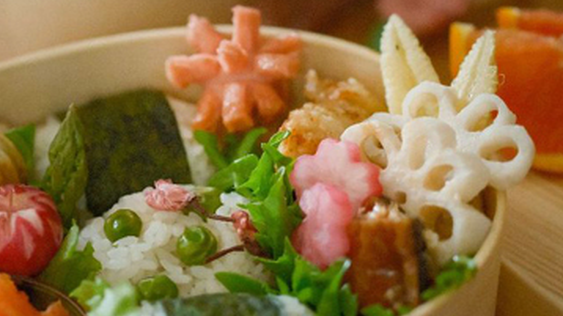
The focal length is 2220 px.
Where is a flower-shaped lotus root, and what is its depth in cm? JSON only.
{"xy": [428, 180], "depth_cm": 55.7}
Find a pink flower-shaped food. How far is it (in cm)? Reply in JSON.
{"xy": [236, 73], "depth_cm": 59.8}
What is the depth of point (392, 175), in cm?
56.1
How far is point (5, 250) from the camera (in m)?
0.56
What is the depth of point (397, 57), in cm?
58.1
